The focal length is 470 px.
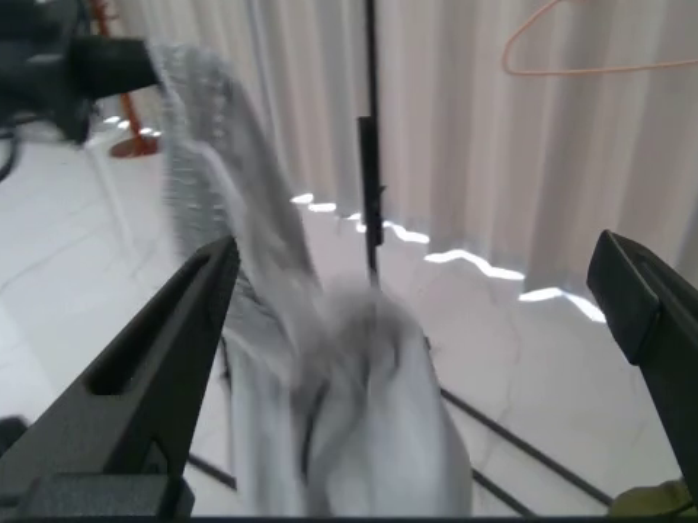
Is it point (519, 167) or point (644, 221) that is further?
point (519, 167)

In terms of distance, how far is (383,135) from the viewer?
183.1 cm

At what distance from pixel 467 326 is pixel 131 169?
2223mm

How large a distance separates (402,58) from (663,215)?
0.965 metres

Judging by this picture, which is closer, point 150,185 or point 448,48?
point 448,48

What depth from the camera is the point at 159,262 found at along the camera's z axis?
1969mm

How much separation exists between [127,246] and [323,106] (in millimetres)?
1052

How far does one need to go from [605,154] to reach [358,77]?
0.931 meters

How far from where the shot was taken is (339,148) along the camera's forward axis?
199.7cm

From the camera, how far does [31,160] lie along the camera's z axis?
10.325ft

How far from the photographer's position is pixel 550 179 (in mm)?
1372

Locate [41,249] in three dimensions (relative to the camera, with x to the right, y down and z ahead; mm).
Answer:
(-1396, -56, 2210)

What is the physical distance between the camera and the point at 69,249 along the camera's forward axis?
2.170 m

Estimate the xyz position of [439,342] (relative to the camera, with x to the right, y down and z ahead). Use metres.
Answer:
(0.279, 0.248, 1.434)

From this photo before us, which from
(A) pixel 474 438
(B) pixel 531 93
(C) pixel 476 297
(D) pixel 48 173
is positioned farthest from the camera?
(D) pixel 48 173

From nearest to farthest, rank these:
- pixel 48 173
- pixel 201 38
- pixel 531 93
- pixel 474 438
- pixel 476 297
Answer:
pixel 474 438 < pixel 531 93 < pixel 476 297 < pixel 201 38 < pixel 48 173

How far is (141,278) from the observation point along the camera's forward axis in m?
1.890

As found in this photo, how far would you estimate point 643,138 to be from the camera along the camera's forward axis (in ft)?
3.762

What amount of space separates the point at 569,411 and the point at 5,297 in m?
2.084

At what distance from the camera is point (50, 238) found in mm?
2276

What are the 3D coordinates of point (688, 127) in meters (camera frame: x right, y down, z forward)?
(0.812, -0.323, 1.068)

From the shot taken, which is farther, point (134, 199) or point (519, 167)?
point (134, 199)

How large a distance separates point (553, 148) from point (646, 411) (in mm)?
753
